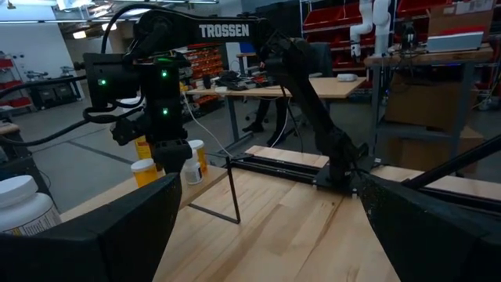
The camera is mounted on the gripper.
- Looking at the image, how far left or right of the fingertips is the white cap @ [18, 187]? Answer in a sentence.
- In the left-right direction, the white cap @ [18, 187] is displaced from the claw by 30.4 cm left.
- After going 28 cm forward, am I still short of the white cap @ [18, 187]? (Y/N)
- N.
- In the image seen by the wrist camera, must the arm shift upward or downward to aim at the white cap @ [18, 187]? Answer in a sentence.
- Pointing the TCP at the white cap @ [18, 187] means moving it in the image down.
